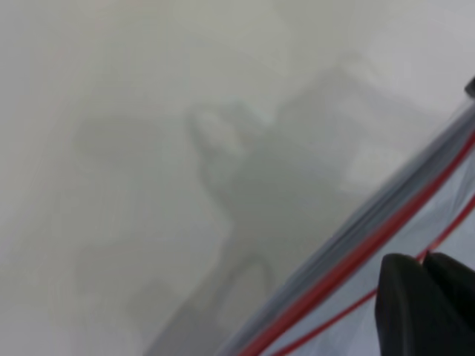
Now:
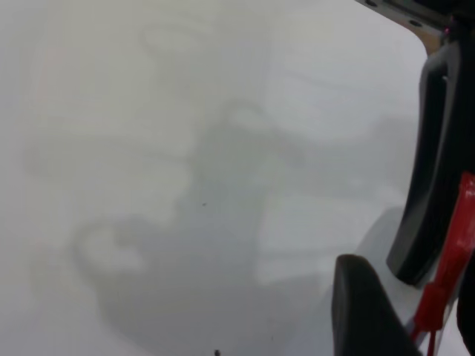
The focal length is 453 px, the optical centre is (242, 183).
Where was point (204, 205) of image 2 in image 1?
[312, 145]
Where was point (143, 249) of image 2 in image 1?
[255, 168]
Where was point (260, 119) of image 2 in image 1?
[373, 83]
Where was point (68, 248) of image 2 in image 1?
[194, 151]
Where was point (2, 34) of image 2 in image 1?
out of view
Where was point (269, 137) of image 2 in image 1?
[379, 100]
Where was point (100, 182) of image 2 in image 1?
[226, 103]
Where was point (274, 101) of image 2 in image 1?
[387, 69]
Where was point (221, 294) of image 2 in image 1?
[319, 224]
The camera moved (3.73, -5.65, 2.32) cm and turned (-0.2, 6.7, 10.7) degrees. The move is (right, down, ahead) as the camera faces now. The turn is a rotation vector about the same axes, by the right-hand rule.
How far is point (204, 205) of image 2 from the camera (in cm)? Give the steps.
Same point in image 1: (312, 145)
Lens distortion: small
Without the rotation = (312, 145) rotated by (0.2, -6.7, -10.7) degrees = (251, 136)
Shift in y = 136 − 205 = -69 px
Pixels from centre = 136 − 183 = -47 px
Depth = (focal length × move down − pixels from centre × move ahead) ÷ shift = (453 × (-5.65) − (-47) × 2.32) ÷ (-69) = (-2559.45 − (-109.04)) ÷ (-69) = -2450.41 ÷ (-69) = 35.5 cm
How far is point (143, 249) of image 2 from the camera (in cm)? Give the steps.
Same point in image 1: (255, 168)
Lens distortion: small
Without the rotation = (255, 168) rotated by (0.2, -6.7, -10.7) degrees = (199, 169)
Shift in y = 169 − 249 = -80 px
Pixels from centre = 169 − 183 = -14 px
Depth = (focal length × move down − pixels from centre × move ahead) ÷ shift = (453 × (-5.65) − (-14) × 2.32) ÷ (-80) = (-2559.45 − (-32.48)) ÷ (-80) = -2526.97 ÷ (-80) = 31.6 cm
